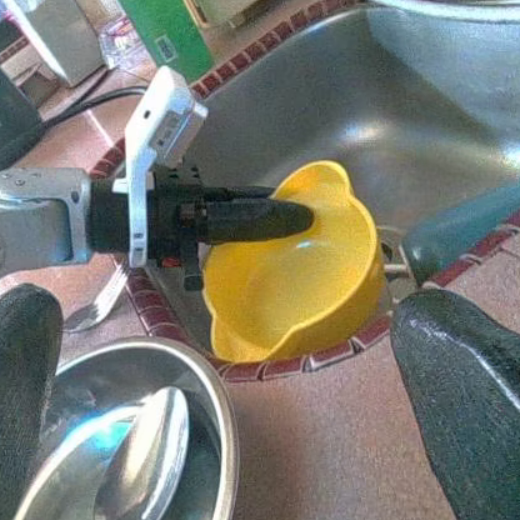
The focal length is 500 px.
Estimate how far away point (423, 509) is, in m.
0.143
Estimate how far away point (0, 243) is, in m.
0.274
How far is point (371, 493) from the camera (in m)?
0.153
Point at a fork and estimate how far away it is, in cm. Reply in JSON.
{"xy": [86, 318], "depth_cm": 31.2}
